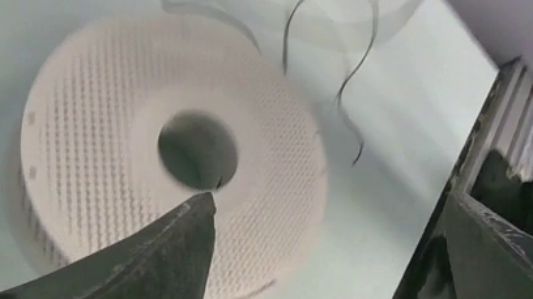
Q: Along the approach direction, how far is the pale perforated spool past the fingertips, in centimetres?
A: around 7.8 centimetres
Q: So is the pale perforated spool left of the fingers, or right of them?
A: left
